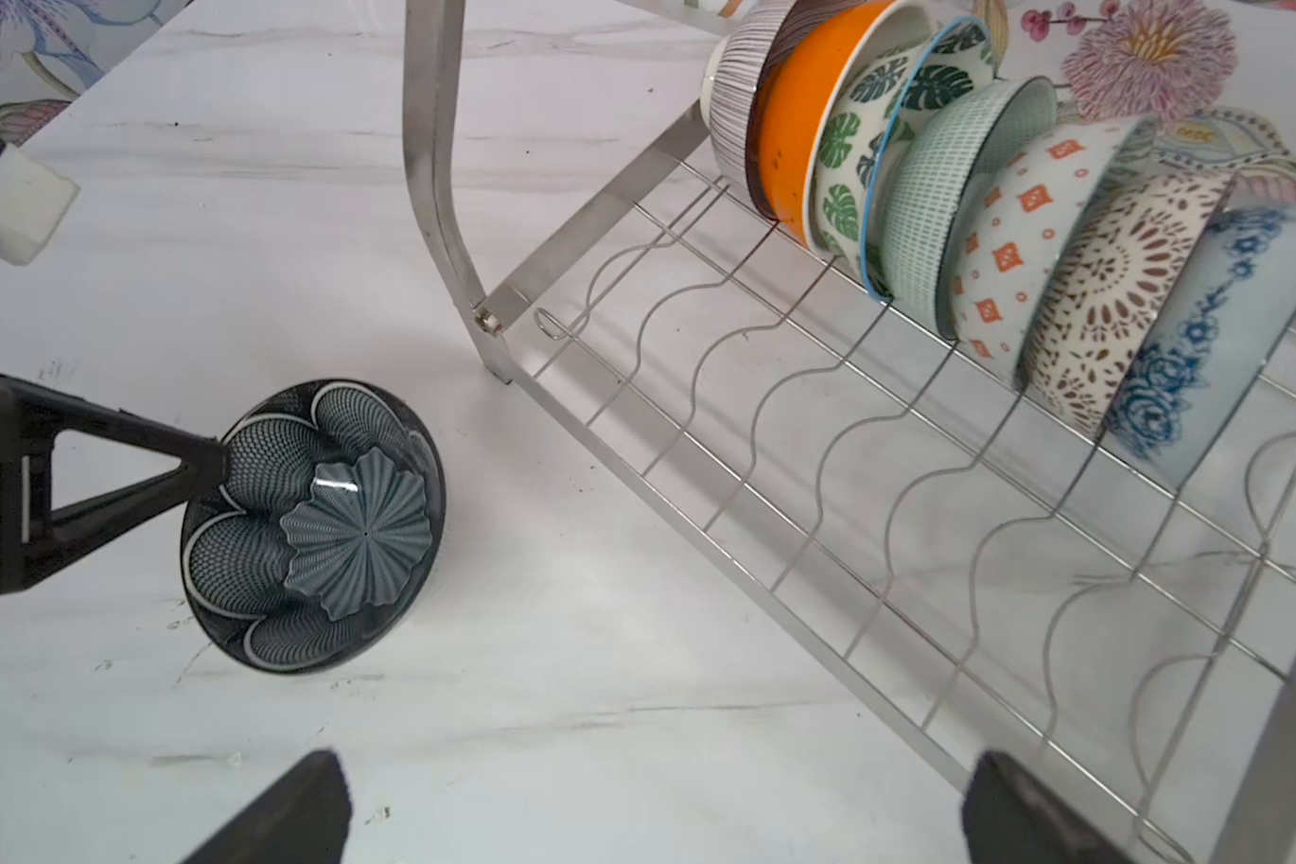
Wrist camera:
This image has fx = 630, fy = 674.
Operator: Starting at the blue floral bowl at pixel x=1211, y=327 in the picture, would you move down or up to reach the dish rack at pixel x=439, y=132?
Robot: Up.
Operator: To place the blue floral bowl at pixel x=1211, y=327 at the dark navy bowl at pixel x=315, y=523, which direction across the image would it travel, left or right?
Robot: Left.
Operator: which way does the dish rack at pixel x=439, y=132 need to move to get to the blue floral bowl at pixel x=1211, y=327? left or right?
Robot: Right.
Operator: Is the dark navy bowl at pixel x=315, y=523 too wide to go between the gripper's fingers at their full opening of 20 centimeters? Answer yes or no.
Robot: No.
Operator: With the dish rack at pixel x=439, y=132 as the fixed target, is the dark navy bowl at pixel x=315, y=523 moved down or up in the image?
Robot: Up.
